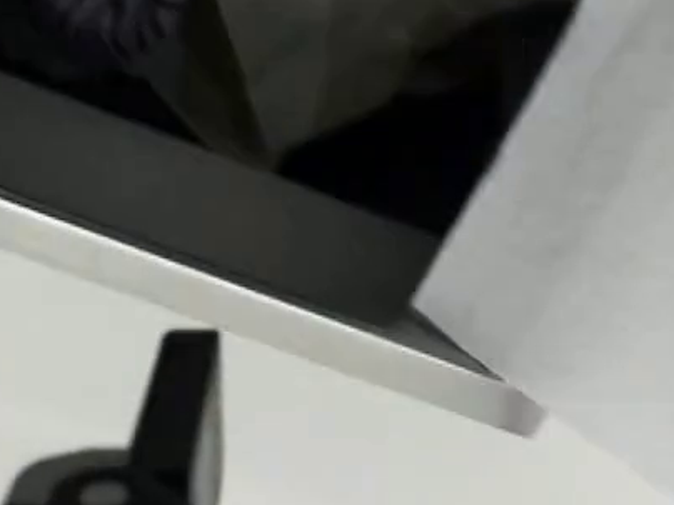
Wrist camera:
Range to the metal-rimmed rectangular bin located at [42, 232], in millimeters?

352 mm.

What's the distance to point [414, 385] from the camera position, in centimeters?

36.2 cm.

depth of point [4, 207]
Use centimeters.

35.0 cm.

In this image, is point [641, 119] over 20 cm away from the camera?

Yep.

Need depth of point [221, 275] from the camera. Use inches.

14.0 in.

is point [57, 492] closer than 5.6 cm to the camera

Nope.

